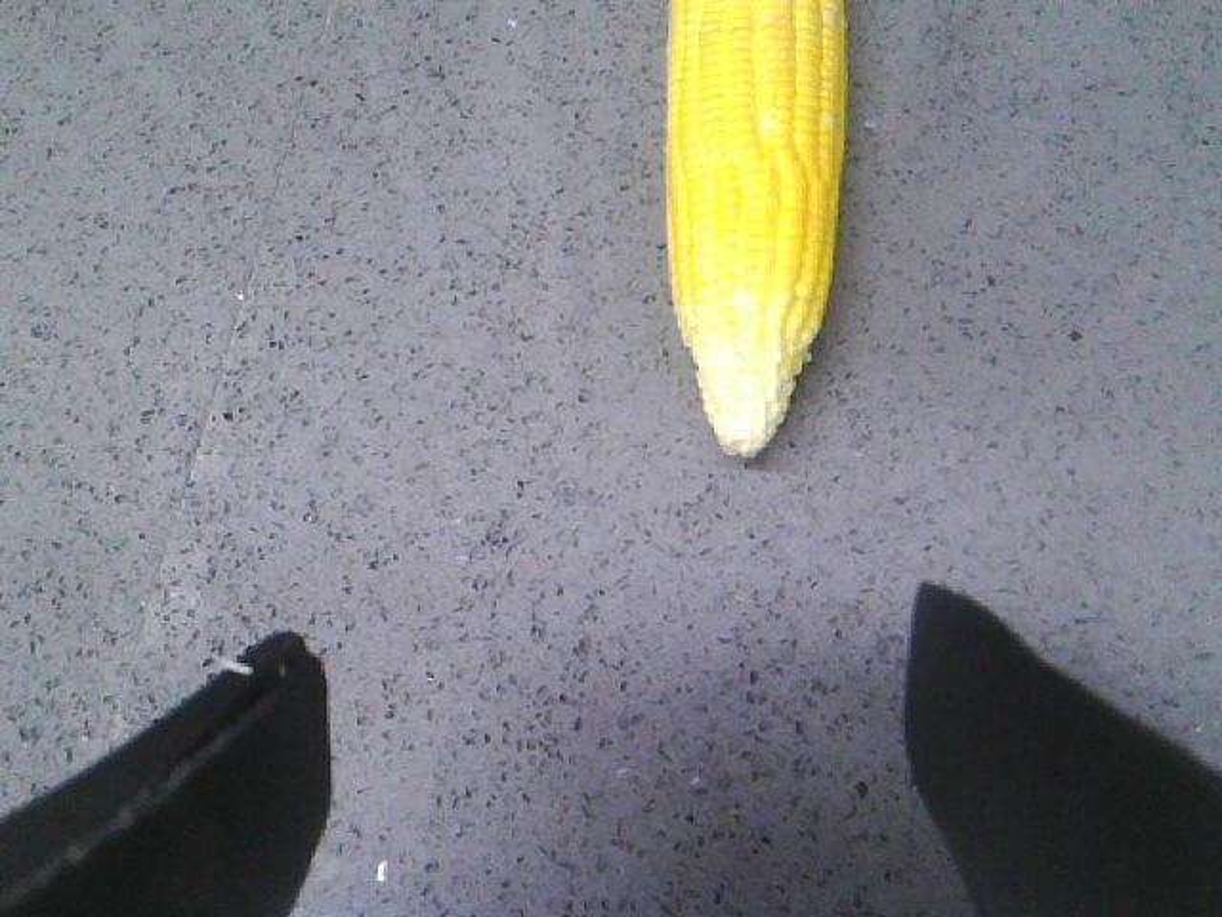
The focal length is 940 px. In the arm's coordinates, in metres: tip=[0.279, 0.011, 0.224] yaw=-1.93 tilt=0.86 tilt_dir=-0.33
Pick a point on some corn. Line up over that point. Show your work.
Corn: at (757, 81)
Spot straight below the gripper: (648, 810)
Offset right in the image ≈ 0.036 m
Offset up in the image ≈ 0.171 m
Image right, in the arm's axes = (cos(yaw), sin(yaw)) = (cos(-1.93), sin(-1.93)) = (-0.352, -0.936)
Image up, in the arm's axes = (-sin(yaw), cos(yaw)) = (0.936, -0.352)
Move = offset right × image right + offset up × image up = 0.036 × (-0.352, -0.936) + 0.171 × (0.936, -0.352) = (0.147, -0.094) m
New position = tip + move = (0.279, 0.011) + (0.147, -0.094) = (0.426, -0.083) m
Length of the move = √(0.147² + (-0.094)²) = 0.174 m
Lined up before the move (within 0.02 m)? 0.174 ≥ 0.02, so no
